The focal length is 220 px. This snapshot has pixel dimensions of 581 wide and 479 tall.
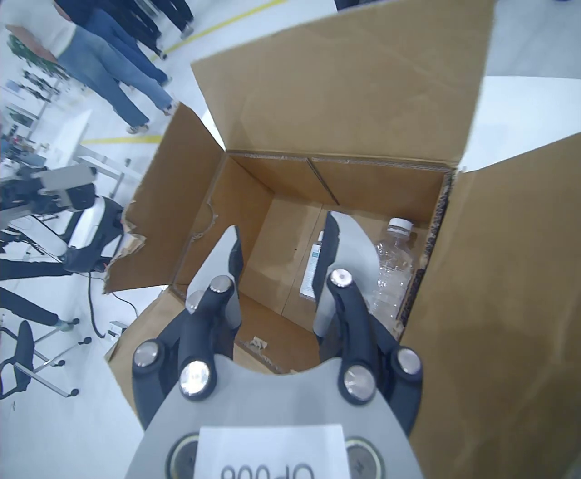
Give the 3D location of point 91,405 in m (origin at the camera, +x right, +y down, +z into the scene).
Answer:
(-1.446, 1.343, 1.545)

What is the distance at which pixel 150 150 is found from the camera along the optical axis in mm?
2255

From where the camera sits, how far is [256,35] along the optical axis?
1936 mm

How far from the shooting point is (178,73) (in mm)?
2483

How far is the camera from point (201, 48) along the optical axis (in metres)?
2.393

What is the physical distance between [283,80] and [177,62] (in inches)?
130.21

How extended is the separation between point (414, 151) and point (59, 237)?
2402mm

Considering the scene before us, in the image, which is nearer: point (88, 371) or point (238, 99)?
point (238, 99)

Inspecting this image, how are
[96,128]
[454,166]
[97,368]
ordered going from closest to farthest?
[454,166]
[97,368]
[96,128]

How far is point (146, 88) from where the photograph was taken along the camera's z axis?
197.5 centimetres

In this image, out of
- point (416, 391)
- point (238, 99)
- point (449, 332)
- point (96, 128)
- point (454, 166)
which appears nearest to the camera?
point (416, 391)

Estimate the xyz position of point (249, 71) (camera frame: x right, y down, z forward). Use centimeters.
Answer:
(-3.2, -17.1, 22.6)

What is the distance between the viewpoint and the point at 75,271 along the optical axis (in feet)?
5.503

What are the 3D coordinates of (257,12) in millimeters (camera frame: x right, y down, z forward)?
(-217, -2221, 2063)

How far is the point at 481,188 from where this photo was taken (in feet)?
0.459

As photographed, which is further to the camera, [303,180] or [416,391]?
[303,180]

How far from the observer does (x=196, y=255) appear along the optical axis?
34.9 centimetres

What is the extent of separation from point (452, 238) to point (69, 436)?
2.866 m

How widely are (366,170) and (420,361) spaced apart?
0.675ft

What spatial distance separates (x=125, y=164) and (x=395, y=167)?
297.6cm

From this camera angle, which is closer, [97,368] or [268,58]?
[268,58]

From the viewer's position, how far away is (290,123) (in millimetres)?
243

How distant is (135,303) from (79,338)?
0.831m
